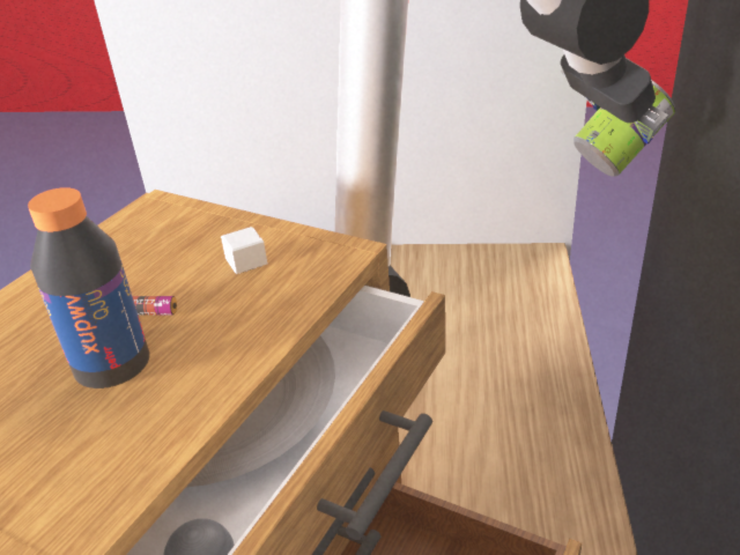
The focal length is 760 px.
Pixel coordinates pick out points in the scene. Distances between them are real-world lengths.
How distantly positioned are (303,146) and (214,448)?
757mm

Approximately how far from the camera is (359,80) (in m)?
0.732

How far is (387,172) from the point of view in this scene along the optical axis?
2.590ft

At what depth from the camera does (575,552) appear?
67.9 centimetres

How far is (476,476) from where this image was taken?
855mm

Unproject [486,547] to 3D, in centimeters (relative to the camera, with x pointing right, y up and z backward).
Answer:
(11.5, -26.7, -74.5)

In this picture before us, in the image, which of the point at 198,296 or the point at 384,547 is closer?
the point at 198,296

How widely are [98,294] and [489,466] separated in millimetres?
537

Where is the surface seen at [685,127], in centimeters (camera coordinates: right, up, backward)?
(43.4, 20.6, -103.1)

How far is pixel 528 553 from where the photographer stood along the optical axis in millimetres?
717

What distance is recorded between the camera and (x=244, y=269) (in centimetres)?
61.3

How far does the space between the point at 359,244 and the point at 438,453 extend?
0.354 meters

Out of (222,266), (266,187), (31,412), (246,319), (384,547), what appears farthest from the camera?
(266,187)

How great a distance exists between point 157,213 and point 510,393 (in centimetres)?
49.8

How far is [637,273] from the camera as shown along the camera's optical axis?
2401 millimetres

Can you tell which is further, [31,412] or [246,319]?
[246,319]

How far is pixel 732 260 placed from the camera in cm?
85.9

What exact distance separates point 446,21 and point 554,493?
2.079 ft

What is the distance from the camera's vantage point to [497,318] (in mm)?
1082

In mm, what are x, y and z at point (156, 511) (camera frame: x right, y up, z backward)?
(-123, -135, -439)

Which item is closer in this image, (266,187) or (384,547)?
(384,547)

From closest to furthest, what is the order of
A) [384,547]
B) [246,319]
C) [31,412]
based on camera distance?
[31,412] → [246,319] → [384,547]

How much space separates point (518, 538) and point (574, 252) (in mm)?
1917
